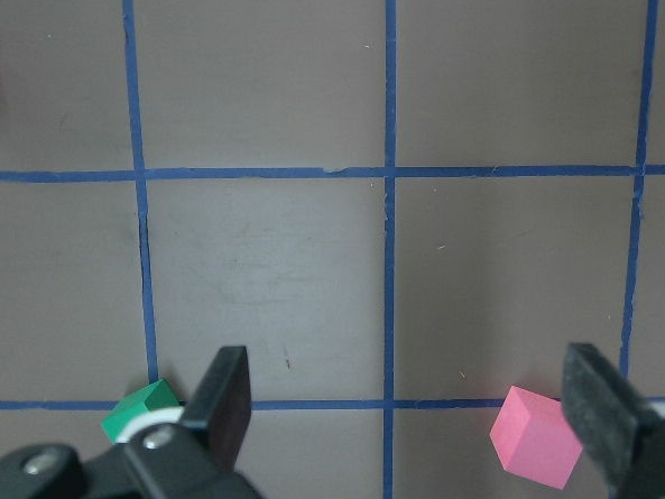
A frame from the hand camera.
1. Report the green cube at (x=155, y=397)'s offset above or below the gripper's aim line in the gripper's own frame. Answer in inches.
Down by 7.6 inches.
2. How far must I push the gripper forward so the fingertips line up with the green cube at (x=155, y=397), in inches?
12.1 inches.
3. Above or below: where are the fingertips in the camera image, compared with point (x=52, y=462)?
Above.
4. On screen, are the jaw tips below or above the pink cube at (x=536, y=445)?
Above.
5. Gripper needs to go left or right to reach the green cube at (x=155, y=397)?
Left.
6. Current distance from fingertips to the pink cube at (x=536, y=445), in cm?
37.8 centimeters.
